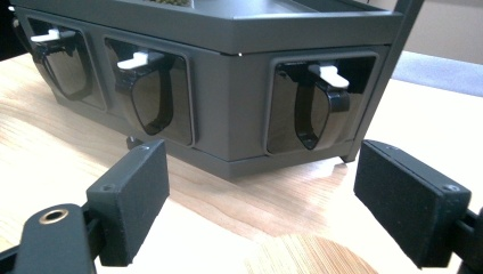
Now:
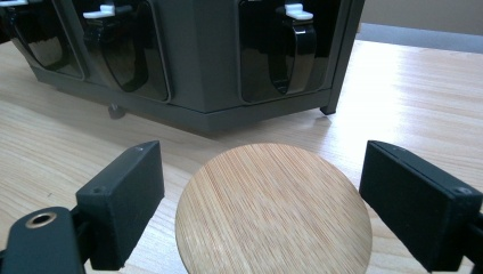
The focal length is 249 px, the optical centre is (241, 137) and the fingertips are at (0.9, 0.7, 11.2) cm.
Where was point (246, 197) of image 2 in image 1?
out of view
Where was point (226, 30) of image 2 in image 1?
[258, 87]
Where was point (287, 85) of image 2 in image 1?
[315, 141]
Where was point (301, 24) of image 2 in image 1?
[335, 90]
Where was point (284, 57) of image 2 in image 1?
[309, 110]
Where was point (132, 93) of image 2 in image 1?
[155, 135]
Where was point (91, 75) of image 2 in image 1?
[113, 108]
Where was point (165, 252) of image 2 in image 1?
out of view
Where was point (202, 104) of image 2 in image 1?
[226, 153]
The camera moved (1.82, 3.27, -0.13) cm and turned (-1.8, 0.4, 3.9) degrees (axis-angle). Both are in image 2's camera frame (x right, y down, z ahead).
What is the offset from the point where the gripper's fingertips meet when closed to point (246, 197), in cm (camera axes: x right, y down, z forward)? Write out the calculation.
Same point in image 1: out of view, so can't triangulate
Depth ≈ 8.7 cm
Right of the camera = (x - centre x) × depth / focal length = (246 - 241) × 8.7 / 249 = 0.2 cm
Down from the camera = (y - centre y) × depth / focal length = (197 - 137) × 8.7 / 249 = 2.1 cm
Offset = (right, down, depth) - fingertips = (0.2, 2.1, 8.7) - (0.9, 0.7, 11.2) = (-0.7, 1.4, -2.5) cm
Is that point where the fingertips would close? maybe
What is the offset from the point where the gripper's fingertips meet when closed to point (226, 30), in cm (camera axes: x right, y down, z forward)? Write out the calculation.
Same point in image 1: (258, 87)
Lens distortion: small
Without the rotation = (258, 87) rotated by (1.8, -0.4, -3.9) degrees = (253, 78)
Parallax in y = 78 - 30 = 48 px
Pixels from centre = 78 - 137 = -59 px
Depth = (focal length × move down - pixels from centre × move ahead) / parallax = (249 × 3.27 - (-59) × (-0.13)) / 48 = (814.23 - 7.67) / 48 = 806.56 / 48 = 16.8 cm
Right of the camera = (x - centre x) × depth / focal length = (226 - 241) × 16.8 / 249 = -1.0 cm
Down from the camera = (y - centre y) × depth / focal length = (30 - 137) × 16.8 / 249 = -7.2 cm
Offset = (right, down, depth) - fingertips = (-1.0, -7.2, 16.8) - (0.9, 0.7, 11.2) = (-1.9, -7.9, 5.6) cm
Is that point where the fingertips would close? no
